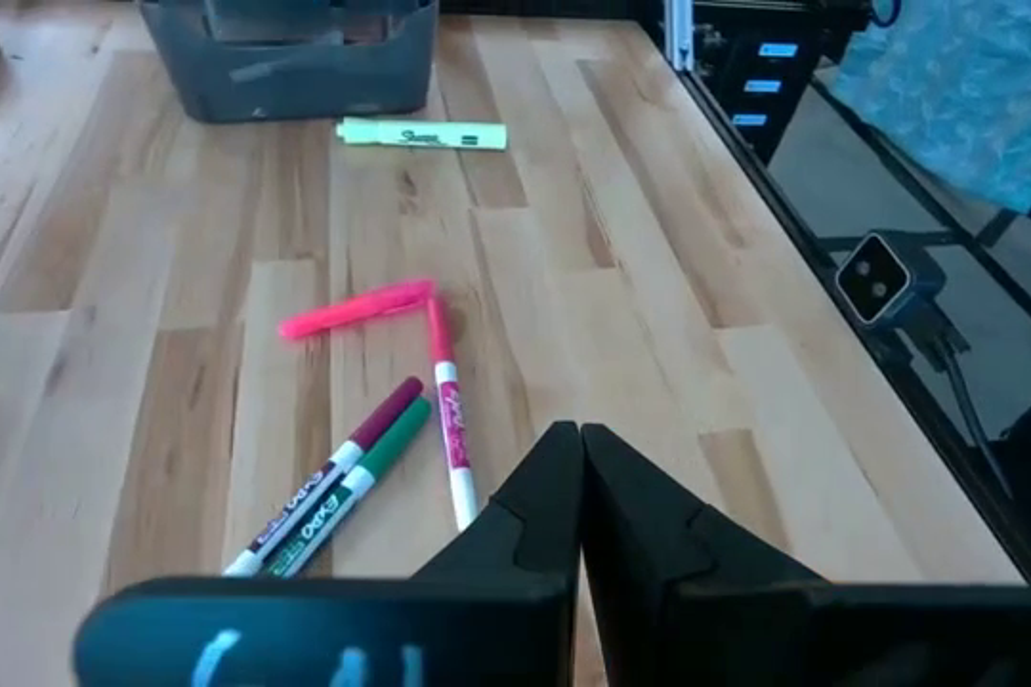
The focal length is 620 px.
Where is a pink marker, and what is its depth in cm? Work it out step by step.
Position in the image: (394, 298)
Endpoints: (278, 330), (431, 288)
Apparent span = √((431 − 278)² + (330 − 288)²) = 159 px
Actual span ≈ 8.5 cm
Depth = focal length × actual span ÷ apparent span = 620 × 8.5 ÷ 159 = 33.1 cm
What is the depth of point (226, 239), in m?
0.370
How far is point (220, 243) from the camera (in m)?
0.368
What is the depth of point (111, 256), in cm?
35.0
